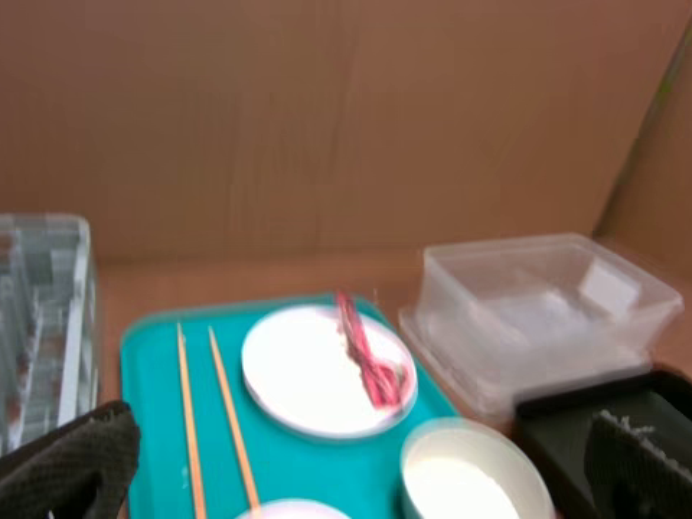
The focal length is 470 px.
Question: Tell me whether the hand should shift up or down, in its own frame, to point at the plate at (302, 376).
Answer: It's down.

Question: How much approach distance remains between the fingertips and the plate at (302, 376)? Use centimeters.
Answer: Estimated 31.6 cm.

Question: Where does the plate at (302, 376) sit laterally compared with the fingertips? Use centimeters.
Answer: Maybe 6.4 cm left.

